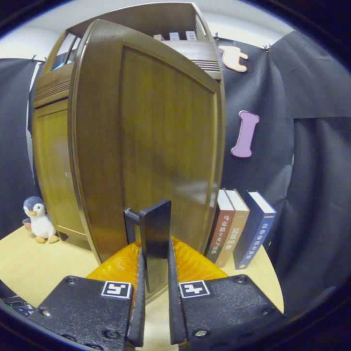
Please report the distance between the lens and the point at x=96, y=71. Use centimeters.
Approximately 7.8 cm.

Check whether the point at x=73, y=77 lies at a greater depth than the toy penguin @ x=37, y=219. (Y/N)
N.

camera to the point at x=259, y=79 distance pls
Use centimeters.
Approximately 68.5 cm.

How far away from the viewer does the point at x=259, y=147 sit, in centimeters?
Approximately 80.0 cm.

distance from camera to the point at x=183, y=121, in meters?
Approximately 0.193 m.

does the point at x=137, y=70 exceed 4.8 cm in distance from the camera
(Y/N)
Y.

